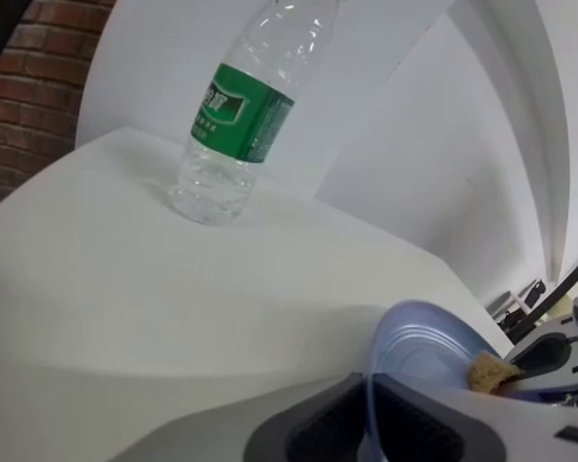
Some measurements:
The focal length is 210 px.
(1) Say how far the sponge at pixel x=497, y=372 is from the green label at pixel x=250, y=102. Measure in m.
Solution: About 0.310 m.
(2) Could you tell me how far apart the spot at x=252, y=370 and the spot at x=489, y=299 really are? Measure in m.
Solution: About 2.481 m.
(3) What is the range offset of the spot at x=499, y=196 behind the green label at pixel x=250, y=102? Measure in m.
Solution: About 0.553 m.
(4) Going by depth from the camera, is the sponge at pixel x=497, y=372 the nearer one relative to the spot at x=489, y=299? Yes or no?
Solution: Yes.
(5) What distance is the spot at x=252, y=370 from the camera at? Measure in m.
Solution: About 0.100 m.
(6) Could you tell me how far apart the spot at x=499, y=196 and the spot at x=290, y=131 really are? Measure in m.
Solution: About 1.037 m.
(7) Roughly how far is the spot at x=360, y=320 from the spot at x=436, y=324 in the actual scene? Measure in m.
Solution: About 0.095 m.
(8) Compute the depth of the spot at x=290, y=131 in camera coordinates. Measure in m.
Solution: About 0.318 m.
